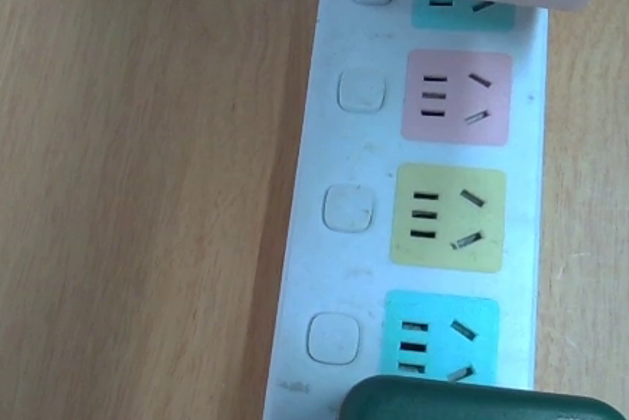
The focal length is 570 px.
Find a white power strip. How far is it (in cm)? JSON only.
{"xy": [353, 228], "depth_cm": 17.8}
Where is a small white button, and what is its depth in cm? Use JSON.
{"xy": [333, 333], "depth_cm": 17.1}
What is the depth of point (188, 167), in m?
0.222
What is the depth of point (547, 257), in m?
0.200
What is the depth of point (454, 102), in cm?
18.4
